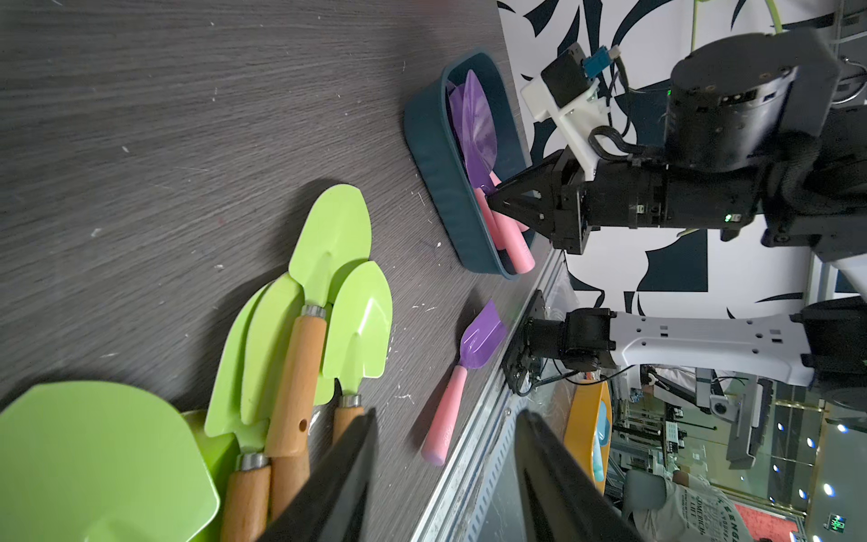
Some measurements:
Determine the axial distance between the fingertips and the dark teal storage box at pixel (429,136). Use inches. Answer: 10.1 in
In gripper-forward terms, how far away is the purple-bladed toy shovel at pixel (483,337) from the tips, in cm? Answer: 26.2 cm
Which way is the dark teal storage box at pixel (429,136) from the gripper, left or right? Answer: Left
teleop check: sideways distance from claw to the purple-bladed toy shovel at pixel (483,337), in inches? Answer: Right by 2.3 in
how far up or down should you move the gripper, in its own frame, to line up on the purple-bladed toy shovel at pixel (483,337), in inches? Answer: Down by 7.3 in
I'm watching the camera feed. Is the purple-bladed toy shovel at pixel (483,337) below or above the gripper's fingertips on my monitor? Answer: Above
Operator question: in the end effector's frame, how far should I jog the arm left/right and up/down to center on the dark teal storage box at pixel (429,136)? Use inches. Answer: Left by 0.4 in, up by 2.2 in
